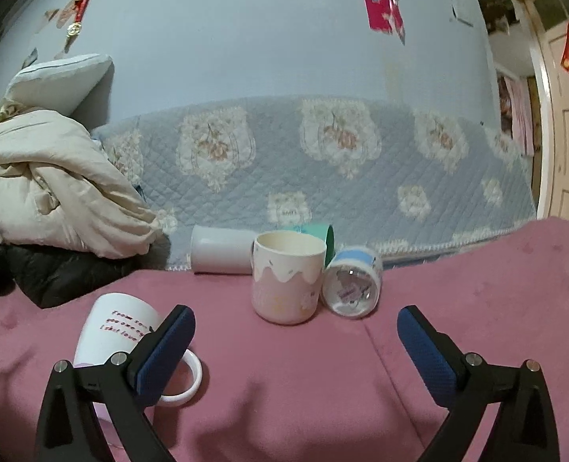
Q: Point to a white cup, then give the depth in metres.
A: (221, 254), 0.37 m
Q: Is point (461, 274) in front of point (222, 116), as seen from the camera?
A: Yes
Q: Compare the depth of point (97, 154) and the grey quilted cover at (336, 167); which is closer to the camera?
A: point (97, 154)
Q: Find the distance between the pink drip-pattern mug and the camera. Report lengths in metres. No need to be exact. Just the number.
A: 0.24
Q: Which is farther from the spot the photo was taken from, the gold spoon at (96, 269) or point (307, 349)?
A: Not visible
